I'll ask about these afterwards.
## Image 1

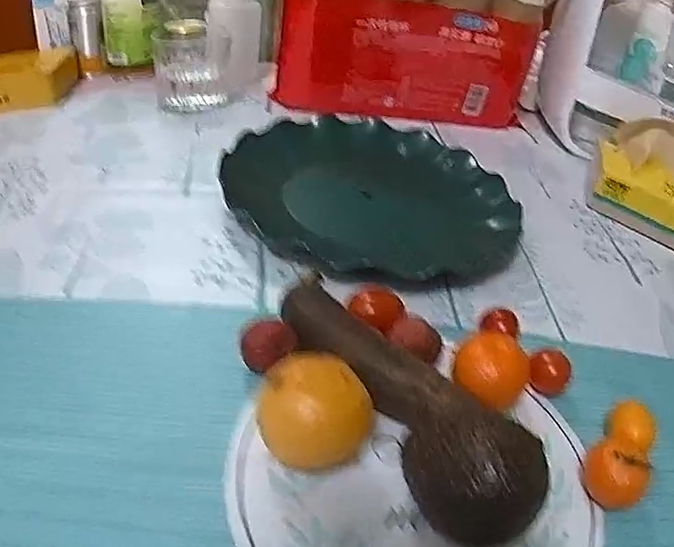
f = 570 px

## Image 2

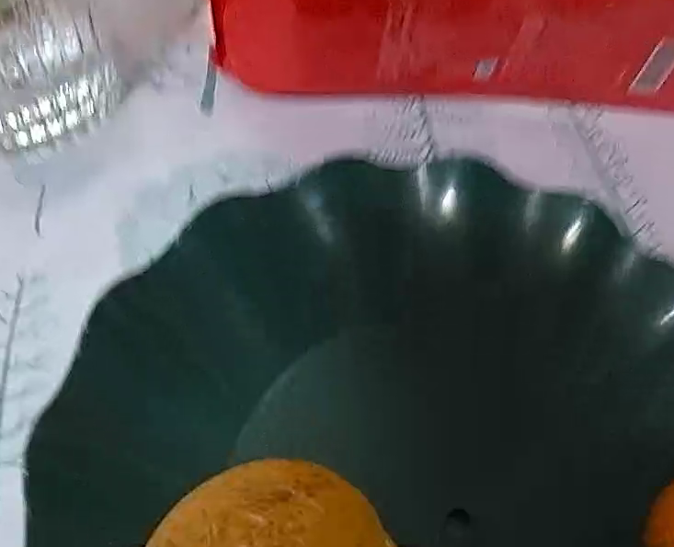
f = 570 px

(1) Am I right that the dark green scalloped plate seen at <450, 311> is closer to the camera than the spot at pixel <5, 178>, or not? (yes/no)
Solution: yes
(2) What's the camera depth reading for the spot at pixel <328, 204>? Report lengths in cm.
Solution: Looks like 18.7 centimetres.
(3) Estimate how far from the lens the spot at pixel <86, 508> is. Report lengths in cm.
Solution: The depth is 12.7 centimetres.
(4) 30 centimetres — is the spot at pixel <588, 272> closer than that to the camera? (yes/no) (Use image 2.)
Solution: yes
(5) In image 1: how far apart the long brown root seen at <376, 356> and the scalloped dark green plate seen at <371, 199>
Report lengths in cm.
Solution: It's about 19.9 centimetres.
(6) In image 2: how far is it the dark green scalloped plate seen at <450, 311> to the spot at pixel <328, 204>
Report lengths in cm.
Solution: Just about 5.2 centimetres.
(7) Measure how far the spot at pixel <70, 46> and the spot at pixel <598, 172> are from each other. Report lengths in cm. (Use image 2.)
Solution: About 24.3 centimetres apart.
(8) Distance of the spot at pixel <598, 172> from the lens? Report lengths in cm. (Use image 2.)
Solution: 24.7 centimetres, roughly.
